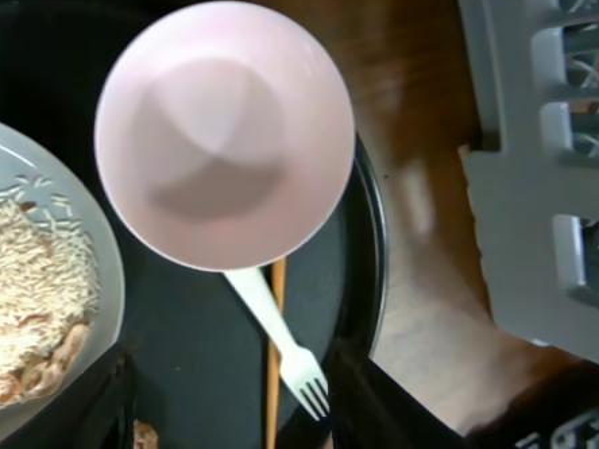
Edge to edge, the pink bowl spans 11.8cm.
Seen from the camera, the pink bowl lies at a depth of 24.2cm.
